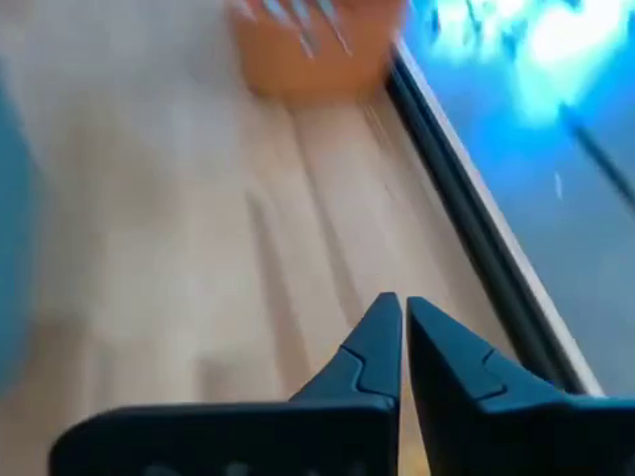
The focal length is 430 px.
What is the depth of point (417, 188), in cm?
33.1
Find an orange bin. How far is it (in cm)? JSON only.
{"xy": [332, 73], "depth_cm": 34.9}
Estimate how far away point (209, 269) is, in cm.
26.5
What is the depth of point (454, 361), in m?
0.070
